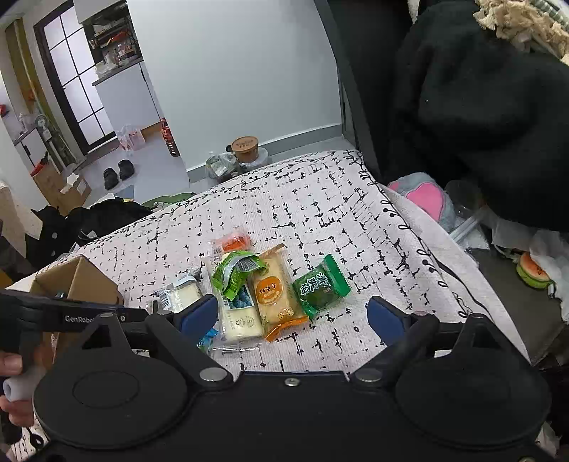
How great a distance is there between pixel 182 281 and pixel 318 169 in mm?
262

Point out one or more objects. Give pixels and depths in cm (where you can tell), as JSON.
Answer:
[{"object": "pink plush toy", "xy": [425, 198], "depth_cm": 28.9}, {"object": "black coat", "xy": [479, 117], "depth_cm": 20.1}, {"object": "dark-framed glass door", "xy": [76, 82]}, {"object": "patterned cloth cover", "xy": [320, 198], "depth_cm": 37.5}]

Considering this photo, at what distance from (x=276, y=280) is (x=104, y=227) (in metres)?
1.022

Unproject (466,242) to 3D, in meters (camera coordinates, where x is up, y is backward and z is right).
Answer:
(-0.011, -0.296, 0.230)

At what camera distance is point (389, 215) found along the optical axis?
279 millimetres

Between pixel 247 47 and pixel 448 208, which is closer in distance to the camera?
pixel 448 208

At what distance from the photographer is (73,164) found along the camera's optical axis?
221.4cm

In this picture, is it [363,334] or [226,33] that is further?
[226,33]

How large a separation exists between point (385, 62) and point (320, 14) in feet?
0.378

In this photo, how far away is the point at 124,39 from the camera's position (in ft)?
5.535

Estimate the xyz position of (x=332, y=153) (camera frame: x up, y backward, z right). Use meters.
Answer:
(0.137, -0.437, 0.069)

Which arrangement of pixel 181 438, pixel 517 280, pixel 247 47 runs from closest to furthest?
1. pixel 181 438
2. pixel 517 280
3. pixel 247 47

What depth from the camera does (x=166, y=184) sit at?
1.432 meters

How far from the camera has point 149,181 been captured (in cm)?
150.4

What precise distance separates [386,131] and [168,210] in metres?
0.386

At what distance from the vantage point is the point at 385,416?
0.042 m

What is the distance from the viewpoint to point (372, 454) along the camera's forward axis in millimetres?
33

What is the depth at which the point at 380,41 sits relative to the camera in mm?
293
